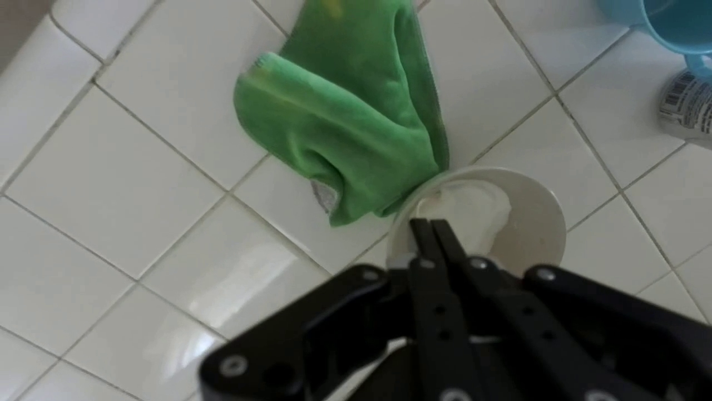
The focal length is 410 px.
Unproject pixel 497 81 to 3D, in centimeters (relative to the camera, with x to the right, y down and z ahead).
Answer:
(9.9, -8.5, 29.0)

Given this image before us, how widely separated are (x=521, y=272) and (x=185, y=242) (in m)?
0.256

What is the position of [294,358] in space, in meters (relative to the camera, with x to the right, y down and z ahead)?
(-0.014, 0.034, 0.089)

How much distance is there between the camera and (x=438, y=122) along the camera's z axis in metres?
0.290

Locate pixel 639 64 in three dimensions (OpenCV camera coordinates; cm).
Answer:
(20.2, -9.8, 29.3)

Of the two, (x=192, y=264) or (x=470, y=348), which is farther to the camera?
(x=192, y=264)

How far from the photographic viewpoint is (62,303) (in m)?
0.335

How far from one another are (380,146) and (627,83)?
0.193m

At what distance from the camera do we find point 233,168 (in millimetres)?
299

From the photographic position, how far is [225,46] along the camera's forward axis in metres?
0.263

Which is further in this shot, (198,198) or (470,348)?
(198,198)

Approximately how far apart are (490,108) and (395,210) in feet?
0.333

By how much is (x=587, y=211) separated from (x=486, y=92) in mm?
142

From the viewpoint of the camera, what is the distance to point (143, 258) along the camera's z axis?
1.062 feet

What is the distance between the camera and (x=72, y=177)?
290 mm

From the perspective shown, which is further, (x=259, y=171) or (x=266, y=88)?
(x=259, y=171)

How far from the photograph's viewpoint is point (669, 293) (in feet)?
1.279

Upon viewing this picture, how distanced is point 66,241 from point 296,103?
0.701 feet

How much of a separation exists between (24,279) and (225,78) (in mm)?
231

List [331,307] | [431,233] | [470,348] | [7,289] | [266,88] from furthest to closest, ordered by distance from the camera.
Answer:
[7,289] → [266,88] → [431,233] → [331,307] → [470,348]

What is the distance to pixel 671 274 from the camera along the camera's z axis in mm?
380

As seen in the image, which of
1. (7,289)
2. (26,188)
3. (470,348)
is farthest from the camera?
(7,289)

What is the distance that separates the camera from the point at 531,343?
0.086 m
